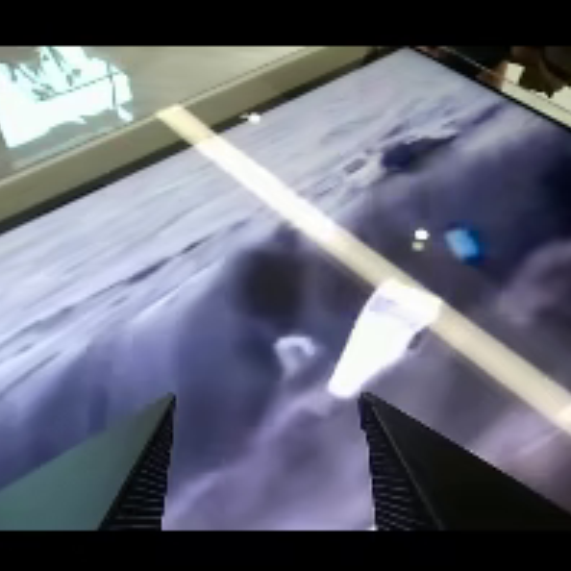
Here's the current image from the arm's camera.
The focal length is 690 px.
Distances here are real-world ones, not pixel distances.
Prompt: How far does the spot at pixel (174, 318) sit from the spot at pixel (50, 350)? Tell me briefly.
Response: Around 4.9 inches, point to point.

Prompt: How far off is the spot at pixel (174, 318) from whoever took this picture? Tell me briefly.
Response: 27.4 inches or so.

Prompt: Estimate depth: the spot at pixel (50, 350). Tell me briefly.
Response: Depth: 26.3 inches.

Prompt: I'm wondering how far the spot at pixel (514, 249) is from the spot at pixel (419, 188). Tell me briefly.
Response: Looks like 5.4 inches.

